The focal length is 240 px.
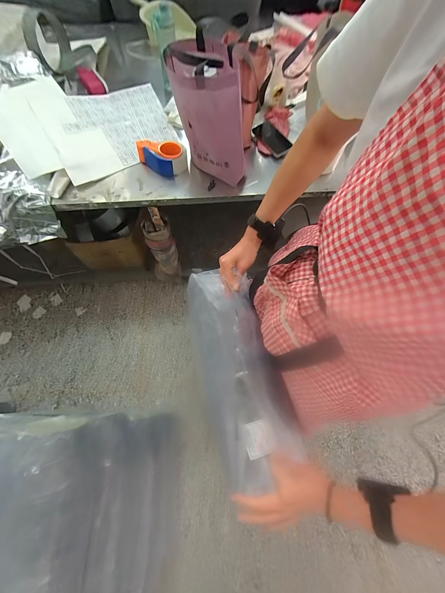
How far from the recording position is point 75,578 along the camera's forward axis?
1.583 feet

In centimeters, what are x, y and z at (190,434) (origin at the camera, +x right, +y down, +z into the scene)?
(-15.3, 65.3, 109.9)

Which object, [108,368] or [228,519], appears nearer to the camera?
[228,519]

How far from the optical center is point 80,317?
1310mm

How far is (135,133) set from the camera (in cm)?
92.5

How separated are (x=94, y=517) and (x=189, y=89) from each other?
3.473 feet

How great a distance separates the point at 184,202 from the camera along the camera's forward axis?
0.850 meters

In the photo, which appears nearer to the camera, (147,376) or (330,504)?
(330,504)

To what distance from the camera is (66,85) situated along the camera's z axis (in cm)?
109.4

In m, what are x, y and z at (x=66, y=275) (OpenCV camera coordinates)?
(-0.867, -0.107, 1.336)

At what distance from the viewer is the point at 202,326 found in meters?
0.637

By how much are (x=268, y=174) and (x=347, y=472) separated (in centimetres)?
129.7

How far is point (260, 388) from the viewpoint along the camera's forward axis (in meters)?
0.531

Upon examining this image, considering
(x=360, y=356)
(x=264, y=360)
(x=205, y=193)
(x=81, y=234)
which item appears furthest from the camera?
(x=81, y=234)

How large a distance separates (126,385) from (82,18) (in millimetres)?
1745

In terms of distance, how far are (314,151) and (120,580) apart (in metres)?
1.086

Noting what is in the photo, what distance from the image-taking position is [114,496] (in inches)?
25.13

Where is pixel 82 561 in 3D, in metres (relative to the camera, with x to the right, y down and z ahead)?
(-0.311, 0.593, 0.504)

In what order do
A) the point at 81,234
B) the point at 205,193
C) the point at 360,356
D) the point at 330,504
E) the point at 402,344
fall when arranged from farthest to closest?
the point at 81,234
the point at 205,193
the point at 330,504
the point at 360,356
the point at 402,344

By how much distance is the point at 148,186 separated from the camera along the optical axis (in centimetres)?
82.6

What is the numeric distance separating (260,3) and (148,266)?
134.4 centimetres

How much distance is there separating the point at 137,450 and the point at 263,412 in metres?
0.513

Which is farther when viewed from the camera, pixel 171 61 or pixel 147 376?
pixel 147 376
